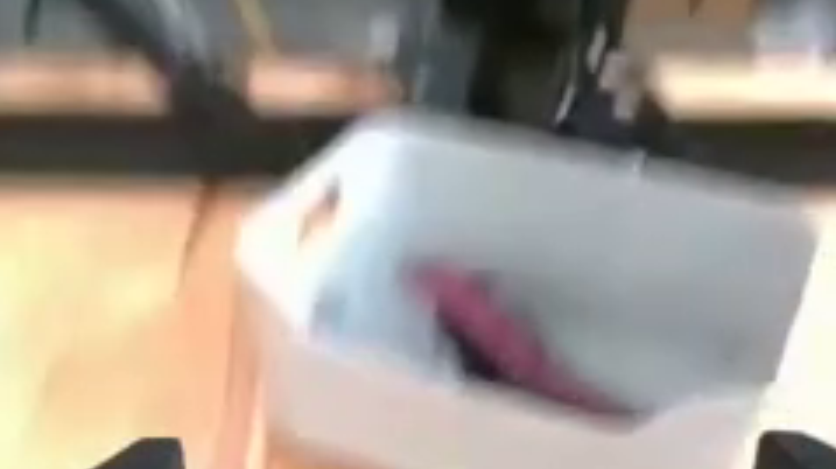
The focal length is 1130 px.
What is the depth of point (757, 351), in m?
0.451
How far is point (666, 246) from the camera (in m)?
0.458
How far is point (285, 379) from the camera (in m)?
0.410
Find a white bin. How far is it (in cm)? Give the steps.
Position in the image: (645, 250)
Opposite edges: (240, 250), (764, 388)
Apparent size = √((764 - 240)² + (388 - 250)²) = 542 px
Physical size ≈ 21.8 cm
Depth = focal length · physical size / apparent size = 1130 · 21.8 / 542 = 45.5 cm
